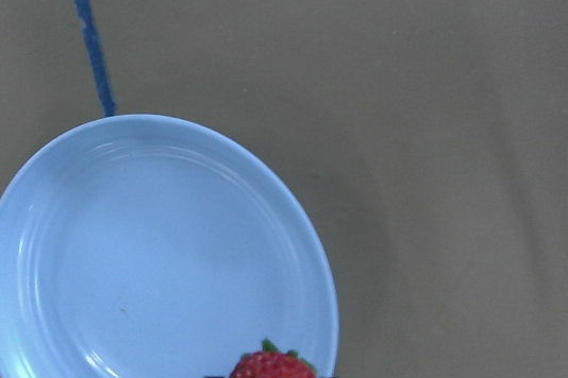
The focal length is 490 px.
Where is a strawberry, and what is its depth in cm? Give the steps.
Position in the image: (268, 373)
Endpoints: (235, 367), (313, 367)
Apparent span = 313 - 235 = 78 px
Actual span ≈ 2.4 cm
Depth = focal length × actual span / apparent span = 490 × 2.4 / 78 = 15.1 cm
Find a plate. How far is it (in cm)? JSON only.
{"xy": [148, 248], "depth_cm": 28.1}
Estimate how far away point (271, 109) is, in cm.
26.5
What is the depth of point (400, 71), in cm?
24.9
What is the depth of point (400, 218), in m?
0.250
